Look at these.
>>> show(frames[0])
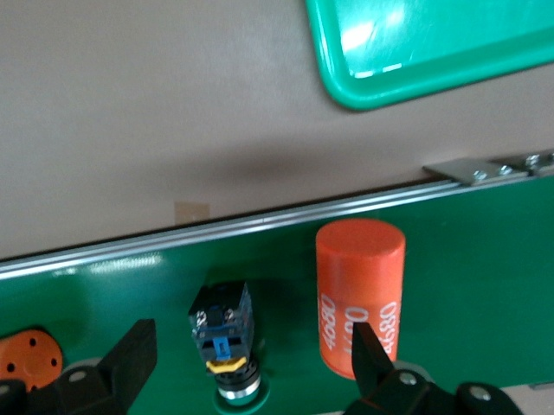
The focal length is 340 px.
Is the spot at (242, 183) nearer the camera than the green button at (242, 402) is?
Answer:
Nope.
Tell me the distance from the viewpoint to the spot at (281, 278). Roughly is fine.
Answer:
21cm.
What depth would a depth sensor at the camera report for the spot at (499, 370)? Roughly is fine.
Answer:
23cm.
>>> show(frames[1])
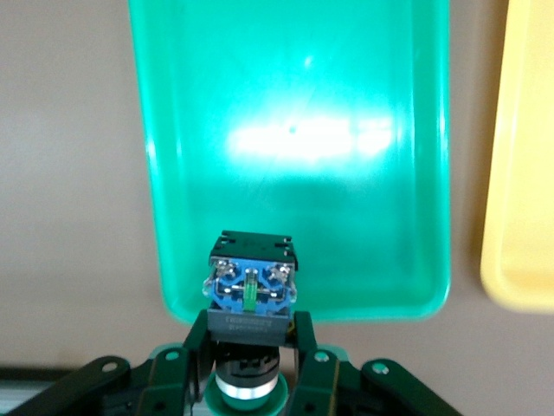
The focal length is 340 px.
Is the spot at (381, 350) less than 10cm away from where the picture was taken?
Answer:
Nope.
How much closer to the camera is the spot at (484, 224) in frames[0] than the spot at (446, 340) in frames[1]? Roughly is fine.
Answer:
11cm.
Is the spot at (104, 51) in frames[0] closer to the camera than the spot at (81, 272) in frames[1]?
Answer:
Yep.
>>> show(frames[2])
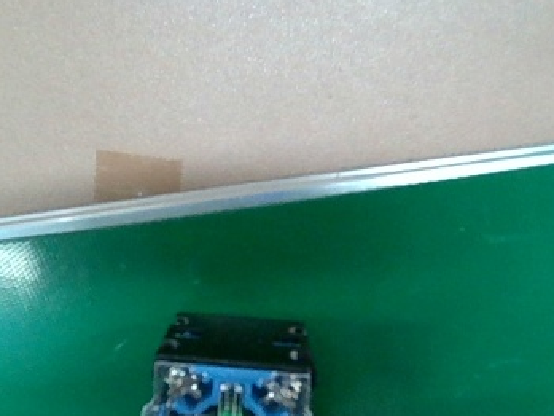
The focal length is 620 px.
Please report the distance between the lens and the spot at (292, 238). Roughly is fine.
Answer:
15cm.
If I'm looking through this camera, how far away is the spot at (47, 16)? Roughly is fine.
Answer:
21cm.
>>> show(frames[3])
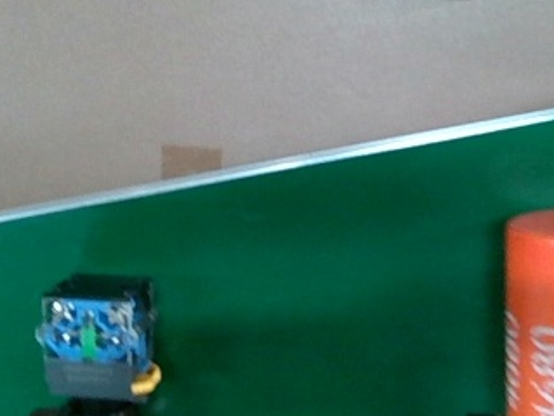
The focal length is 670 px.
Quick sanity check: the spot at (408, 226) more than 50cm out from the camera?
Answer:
Nope.
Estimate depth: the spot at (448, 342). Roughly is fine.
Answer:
26cm.
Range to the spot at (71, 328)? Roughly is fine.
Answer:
25cm.
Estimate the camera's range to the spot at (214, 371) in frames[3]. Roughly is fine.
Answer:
27cm.
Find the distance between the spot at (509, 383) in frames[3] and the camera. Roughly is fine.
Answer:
24cm.
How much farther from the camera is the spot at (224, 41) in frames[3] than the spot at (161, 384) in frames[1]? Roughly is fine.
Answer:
22cm.
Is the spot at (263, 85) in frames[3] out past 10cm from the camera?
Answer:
Yep.
